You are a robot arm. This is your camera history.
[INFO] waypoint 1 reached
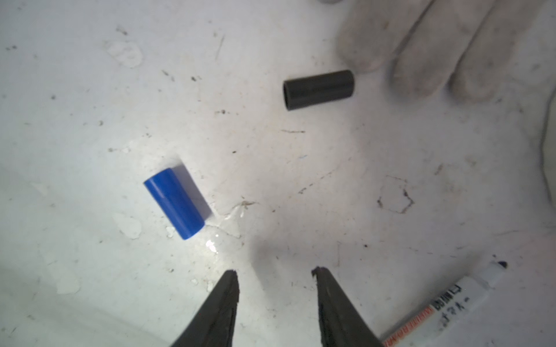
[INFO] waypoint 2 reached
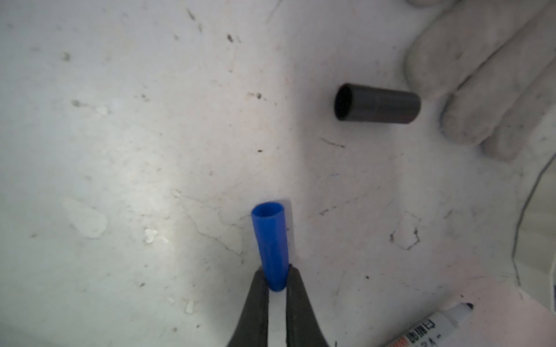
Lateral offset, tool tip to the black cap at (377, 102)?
41 millimeters right.
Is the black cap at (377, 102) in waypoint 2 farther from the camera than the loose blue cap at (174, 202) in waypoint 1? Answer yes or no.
No.
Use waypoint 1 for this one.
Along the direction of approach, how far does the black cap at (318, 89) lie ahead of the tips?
38 millimeters.
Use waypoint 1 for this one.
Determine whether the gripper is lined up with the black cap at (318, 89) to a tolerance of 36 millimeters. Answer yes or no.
No.
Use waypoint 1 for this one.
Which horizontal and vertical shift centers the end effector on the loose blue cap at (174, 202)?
49 millimeters left and 29 millimeters up.
